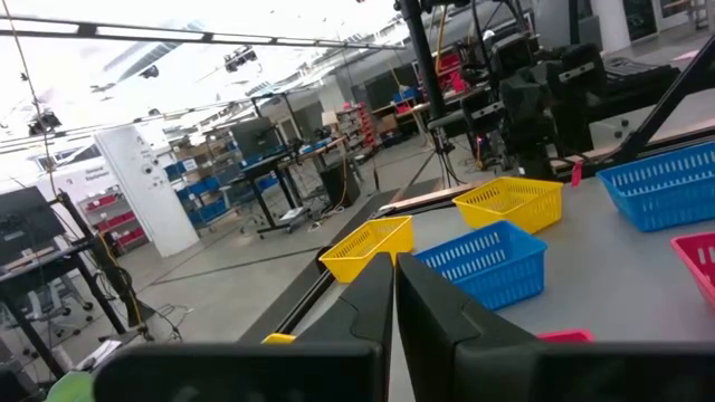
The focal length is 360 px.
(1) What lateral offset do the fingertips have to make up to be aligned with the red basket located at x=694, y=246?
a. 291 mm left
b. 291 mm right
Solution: b.
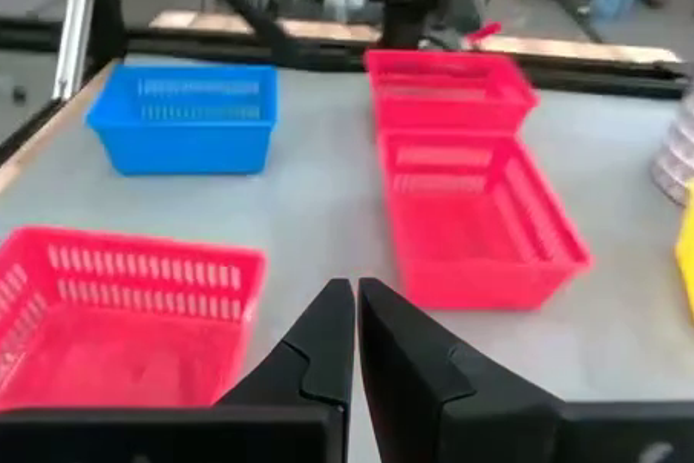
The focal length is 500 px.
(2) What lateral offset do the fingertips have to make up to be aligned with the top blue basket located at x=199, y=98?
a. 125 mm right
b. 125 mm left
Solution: b.
